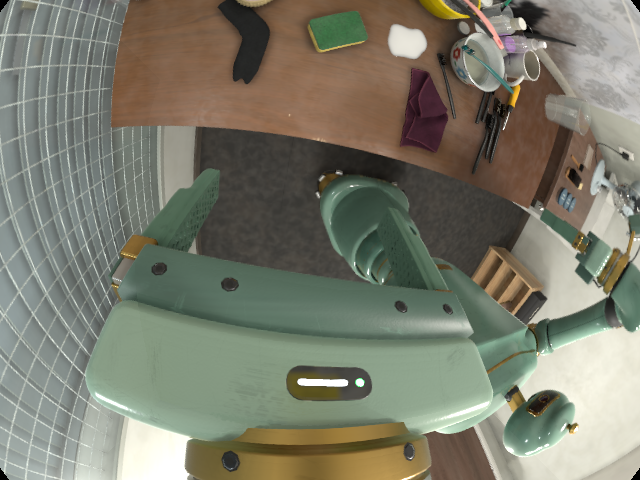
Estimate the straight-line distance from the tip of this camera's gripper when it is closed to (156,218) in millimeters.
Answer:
90

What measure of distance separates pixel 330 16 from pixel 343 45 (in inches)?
2.46

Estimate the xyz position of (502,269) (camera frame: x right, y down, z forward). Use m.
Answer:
(1.680, 0.272, 1.718)

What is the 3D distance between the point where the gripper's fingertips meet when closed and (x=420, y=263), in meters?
0.081

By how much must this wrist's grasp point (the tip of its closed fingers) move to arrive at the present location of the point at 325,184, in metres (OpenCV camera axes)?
(0.037, -0.246, 0.988)

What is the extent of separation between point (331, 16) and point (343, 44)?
60 mm

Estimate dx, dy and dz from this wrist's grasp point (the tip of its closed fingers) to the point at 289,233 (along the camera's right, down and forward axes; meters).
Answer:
(-0.174, -0.014, 1.272)

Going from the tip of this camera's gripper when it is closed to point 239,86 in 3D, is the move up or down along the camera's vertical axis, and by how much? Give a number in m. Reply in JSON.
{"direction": "up", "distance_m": 0.258}

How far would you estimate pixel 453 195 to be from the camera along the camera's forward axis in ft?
4.819

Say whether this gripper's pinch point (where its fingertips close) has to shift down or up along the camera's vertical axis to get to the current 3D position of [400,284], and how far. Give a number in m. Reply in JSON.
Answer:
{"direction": "down", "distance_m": 0.050}

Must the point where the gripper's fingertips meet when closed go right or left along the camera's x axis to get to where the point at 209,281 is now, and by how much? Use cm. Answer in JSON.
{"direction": "left", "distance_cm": 1.8}

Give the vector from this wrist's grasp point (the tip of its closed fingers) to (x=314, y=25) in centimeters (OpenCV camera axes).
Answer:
(0.1, -34.3, 13.8)

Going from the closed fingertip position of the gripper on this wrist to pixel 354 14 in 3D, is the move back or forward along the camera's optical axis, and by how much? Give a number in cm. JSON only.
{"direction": "forward", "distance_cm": 13.1}

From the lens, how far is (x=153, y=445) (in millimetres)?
448

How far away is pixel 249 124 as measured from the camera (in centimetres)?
40.1

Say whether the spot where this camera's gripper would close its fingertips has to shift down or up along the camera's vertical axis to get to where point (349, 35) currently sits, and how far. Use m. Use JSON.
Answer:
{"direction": "up", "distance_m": 0.335}

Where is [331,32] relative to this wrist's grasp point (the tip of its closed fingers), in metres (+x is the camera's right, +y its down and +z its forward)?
(0.030, -0.335, 0.150)

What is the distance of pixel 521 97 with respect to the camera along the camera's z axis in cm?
41.8

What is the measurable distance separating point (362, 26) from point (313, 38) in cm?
9.2

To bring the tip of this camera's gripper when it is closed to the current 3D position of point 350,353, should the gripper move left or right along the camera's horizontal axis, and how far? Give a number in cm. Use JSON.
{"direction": "right", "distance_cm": 1.8}
